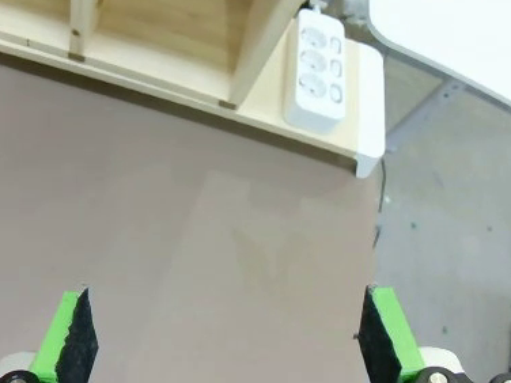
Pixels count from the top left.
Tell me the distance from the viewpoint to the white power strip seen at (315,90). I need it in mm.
roughly 596 millimetres

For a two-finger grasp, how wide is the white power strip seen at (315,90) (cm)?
roughly 7.6 centimetres

